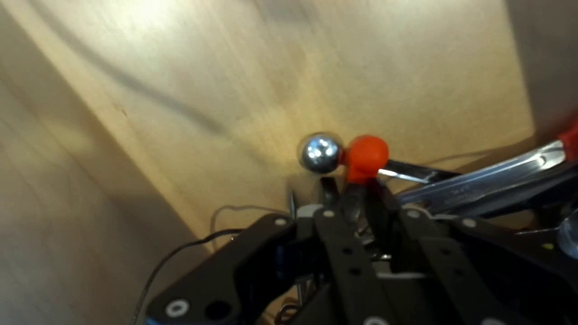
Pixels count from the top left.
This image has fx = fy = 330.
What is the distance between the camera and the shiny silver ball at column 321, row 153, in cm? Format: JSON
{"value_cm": 16.2}
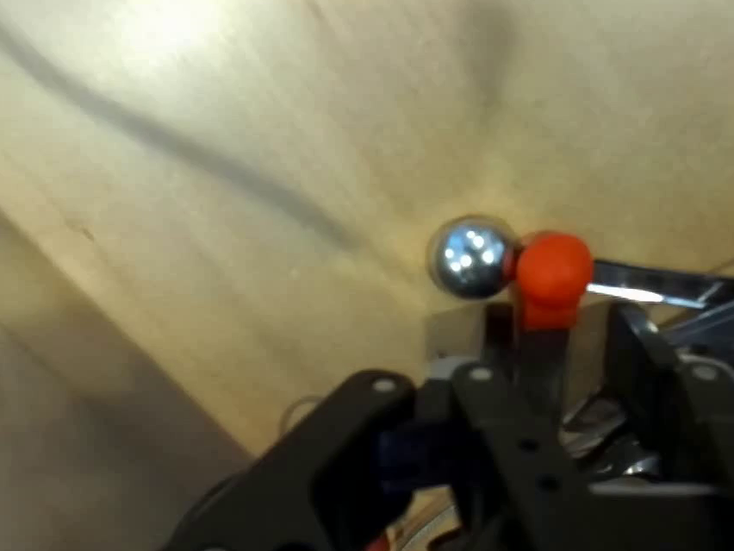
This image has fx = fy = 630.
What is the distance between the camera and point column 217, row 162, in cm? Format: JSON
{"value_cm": 15.4}
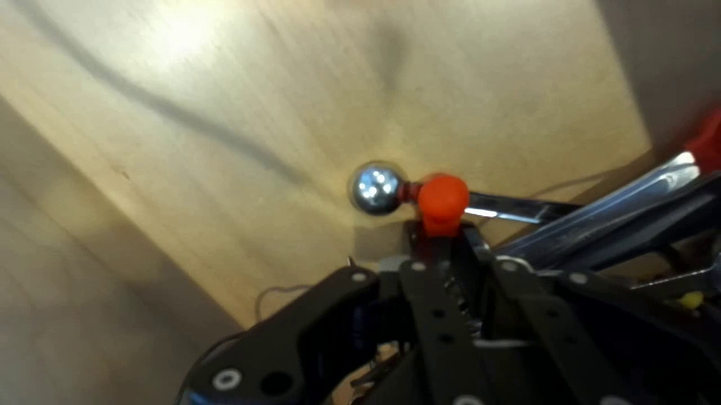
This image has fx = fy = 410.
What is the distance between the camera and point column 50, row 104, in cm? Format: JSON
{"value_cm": 14.3}
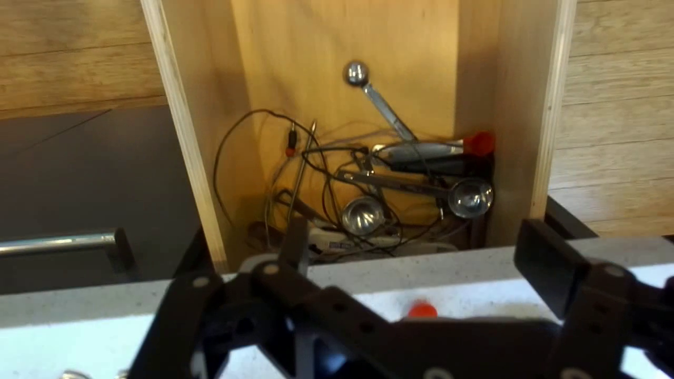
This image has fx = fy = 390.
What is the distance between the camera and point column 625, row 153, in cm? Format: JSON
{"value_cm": 120.7}
